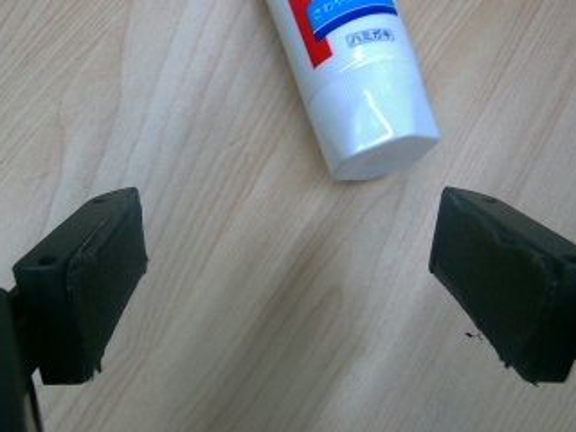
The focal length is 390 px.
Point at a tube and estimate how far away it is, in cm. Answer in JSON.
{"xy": [344, 36], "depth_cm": 12.2}
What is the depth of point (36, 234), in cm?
15.0
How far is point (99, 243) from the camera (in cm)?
7.7
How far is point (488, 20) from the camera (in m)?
0.162
